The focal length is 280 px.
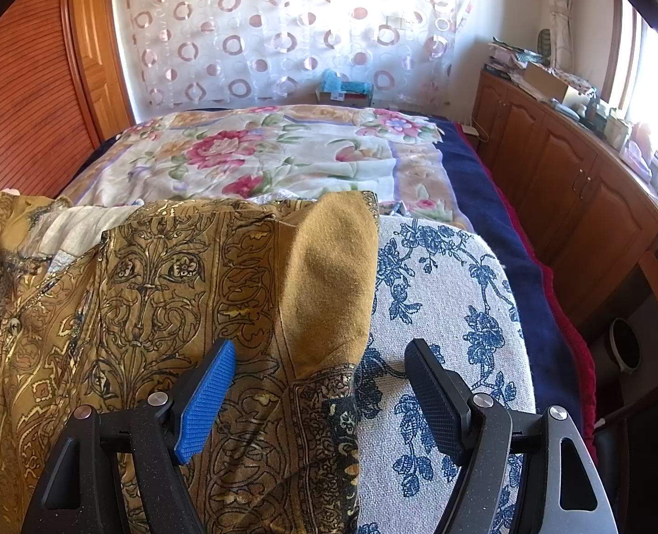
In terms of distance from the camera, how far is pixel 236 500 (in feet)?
0.228

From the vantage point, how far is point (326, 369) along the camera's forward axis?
9.5 centimetres

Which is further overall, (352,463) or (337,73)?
(337,73)

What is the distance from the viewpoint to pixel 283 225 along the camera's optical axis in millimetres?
137

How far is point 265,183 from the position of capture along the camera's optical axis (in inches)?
25.57

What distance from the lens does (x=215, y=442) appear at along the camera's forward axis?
8.4 cm

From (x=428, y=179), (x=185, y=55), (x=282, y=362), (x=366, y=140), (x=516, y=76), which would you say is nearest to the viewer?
(x=282, y=362)

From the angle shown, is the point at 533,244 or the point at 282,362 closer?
the point at 282,362

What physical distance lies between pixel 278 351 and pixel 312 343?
14 mm

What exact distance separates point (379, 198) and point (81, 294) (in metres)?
0.599

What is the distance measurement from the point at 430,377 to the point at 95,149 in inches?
54.66

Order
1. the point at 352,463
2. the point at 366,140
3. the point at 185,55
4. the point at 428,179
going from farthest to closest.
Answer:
the point at 185,55
the point at 366,140
the point at 428,179
the point at 352,463

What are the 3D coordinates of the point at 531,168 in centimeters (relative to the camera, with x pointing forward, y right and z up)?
(105.5, 98.0, 47.5)

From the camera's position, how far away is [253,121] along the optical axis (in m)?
0.926

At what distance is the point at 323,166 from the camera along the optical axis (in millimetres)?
716

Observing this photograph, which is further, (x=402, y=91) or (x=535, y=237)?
(x=402, y=91)

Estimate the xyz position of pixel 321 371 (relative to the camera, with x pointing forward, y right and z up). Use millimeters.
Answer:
(95, -2, -37)

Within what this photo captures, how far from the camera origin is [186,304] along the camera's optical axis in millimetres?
122

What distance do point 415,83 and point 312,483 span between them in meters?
1.898

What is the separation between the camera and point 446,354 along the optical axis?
110mm

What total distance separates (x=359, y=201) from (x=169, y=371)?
0.423 ft

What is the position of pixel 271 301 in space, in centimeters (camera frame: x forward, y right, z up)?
(12.0, -2.5, -1.5)

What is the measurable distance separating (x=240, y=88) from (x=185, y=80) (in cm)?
41.5
